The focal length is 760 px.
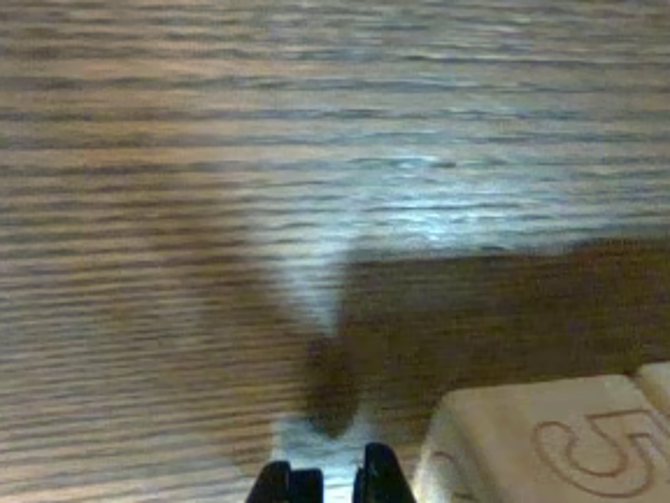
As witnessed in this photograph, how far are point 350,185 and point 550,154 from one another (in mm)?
23

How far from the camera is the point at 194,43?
67 mm

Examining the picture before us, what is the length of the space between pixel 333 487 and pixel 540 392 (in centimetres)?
3.3

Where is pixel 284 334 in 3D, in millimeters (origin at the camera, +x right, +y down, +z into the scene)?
(-6, 10, 88)

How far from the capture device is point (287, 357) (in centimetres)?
9.0

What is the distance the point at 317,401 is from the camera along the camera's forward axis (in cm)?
9.6

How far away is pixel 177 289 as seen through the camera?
3.17 inches

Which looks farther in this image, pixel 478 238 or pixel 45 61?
pixel 478 238

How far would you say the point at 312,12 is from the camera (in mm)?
68

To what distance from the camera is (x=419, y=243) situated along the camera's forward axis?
0.086 meters

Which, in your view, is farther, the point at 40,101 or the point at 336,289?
the point at 336,289

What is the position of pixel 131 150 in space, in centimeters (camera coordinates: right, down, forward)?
(-1.9, -1.0, 7.1)

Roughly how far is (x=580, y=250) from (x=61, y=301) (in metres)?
0.061

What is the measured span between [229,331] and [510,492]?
3.7cm

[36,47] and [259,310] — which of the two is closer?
[36,47]

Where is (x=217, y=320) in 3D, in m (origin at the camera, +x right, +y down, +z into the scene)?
(-0.013, 0.008, 0.084)

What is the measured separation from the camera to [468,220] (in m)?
0.087

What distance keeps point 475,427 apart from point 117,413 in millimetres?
43

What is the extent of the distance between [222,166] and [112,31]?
0.017 metres

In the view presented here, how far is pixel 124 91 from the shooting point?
67 millimetres

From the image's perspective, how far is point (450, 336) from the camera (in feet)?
0.315
